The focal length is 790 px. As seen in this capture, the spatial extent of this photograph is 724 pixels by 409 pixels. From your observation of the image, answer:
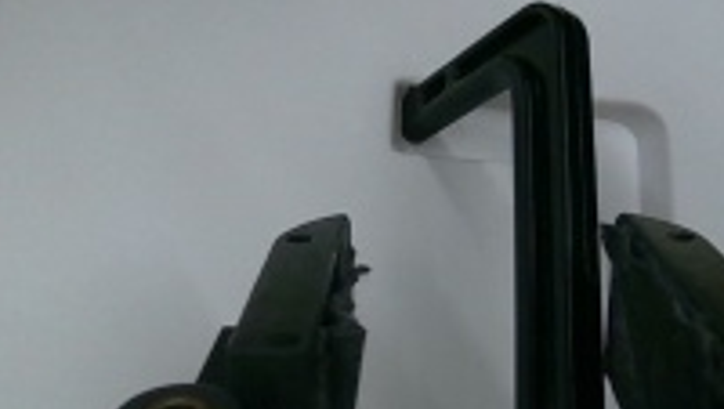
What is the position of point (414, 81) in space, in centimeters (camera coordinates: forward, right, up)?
(16.8, 1.2, 2.6)

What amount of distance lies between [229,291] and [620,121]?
3.70 inches

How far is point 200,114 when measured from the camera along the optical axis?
16.3 cm

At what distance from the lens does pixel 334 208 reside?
159mm

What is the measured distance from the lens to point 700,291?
3.03 inches

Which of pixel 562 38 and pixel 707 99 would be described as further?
pixel 707 99

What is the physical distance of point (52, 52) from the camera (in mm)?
164

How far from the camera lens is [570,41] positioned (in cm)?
9.9

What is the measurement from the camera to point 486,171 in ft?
0.537

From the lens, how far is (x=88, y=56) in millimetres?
165

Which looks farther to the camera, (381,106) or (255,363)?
(381,106)

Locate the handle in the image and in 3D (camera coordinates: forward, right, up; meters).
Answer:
[555, 240], at (0.091, 0.023, -0.004)

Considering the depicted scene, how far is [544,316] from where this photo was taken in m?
0.089

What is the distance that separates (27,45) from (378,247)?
8.2 centimetres

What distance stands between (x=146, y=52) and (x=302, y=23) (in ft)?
0.107

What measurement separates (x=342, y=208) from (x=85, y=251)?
0.050 meters

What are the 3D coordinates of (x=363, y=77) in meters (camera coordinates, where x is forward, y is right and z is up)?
(0.168, 0.001, 0.027)

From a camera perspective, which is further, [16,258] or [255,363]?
[16,258]
